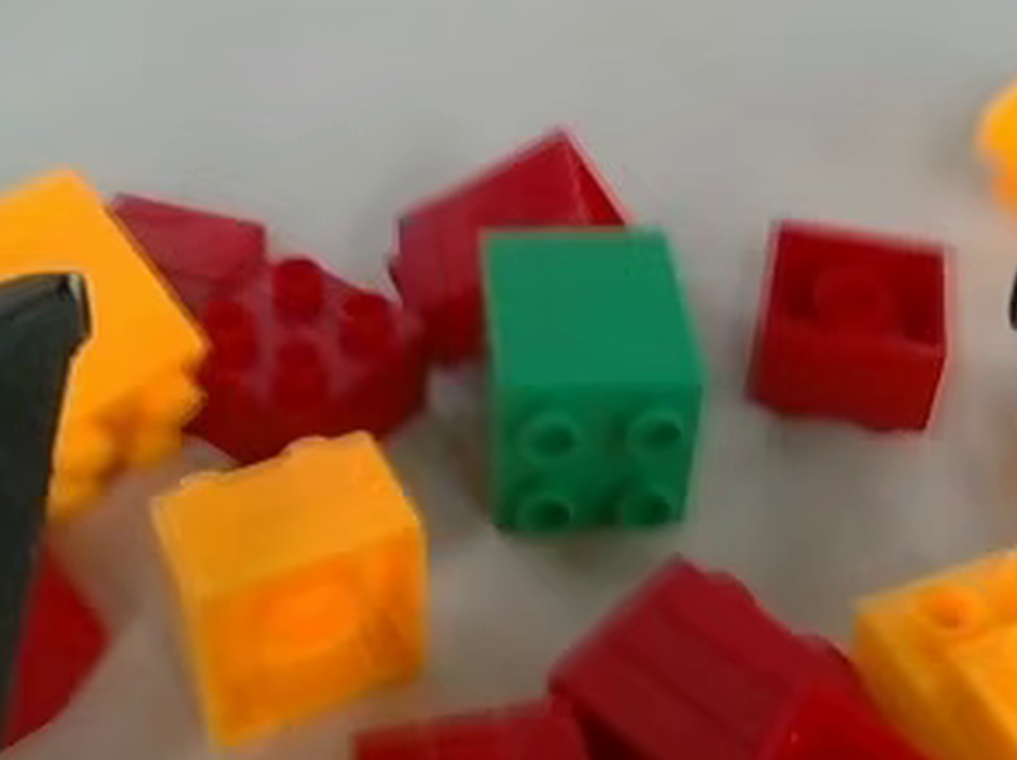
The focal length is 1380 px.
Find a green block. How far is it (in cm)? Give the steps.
Position in the image: (584, 376)
Endpoints: (590, 231), (600, 530)
Apparent size = sqrt((600 - 590)^2 + (530 - 231)^2) = 299 px
Real size ≈ 4.8 cm
Distance = focal length * real size / apparent size = 1380 * 4.8 / 299 = 22.2 cm
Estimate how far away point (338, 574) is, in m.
0.179
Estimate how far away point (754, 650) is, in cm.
17.9
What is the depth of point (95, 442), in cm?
20.6
